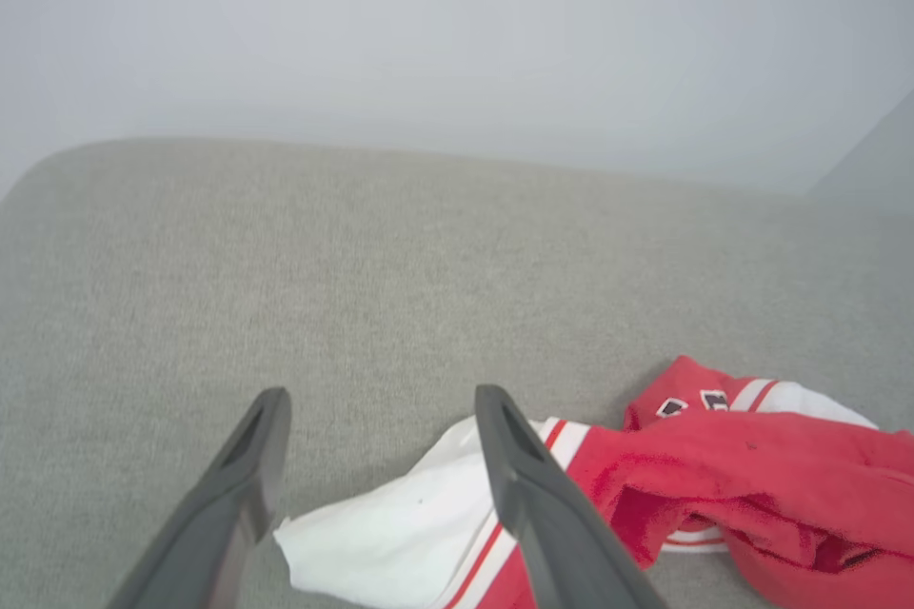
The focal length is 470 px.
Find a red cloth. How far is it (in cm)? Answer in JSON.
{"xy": [850, 513], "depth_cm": 19.9}
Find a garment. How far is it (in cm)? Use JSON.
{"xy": [791, 480], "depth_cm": 19.6}
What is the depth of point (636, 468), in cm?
19.9
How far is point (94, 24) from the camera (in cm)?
43.7
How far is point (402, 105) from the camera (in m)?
0.537
